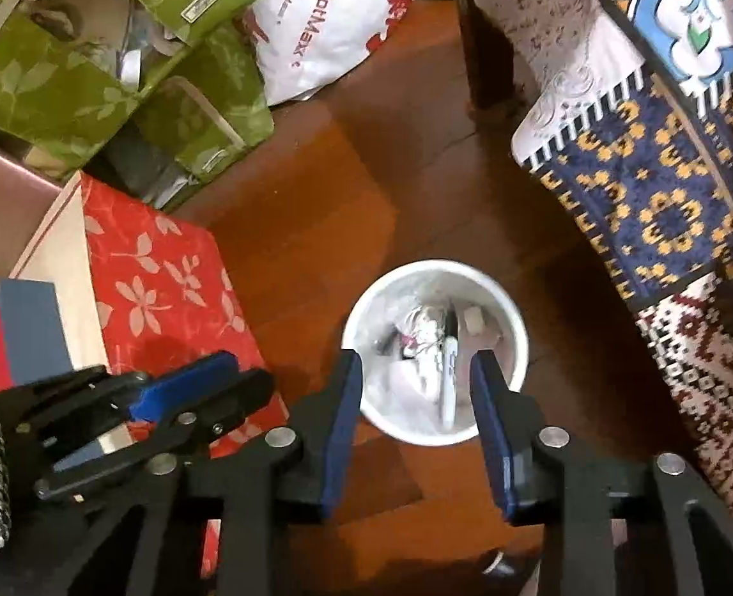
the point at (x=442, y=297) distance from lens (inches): 20
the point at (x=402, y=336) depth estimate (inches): 22
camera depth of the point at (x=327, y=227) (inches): 26
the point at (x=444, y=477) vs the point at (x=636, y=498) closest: point at (x=636, y=498)
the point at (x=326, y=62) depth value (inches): 26
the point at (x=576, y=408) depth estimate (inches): 19
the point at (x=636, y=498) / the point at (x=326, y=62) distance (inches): 31
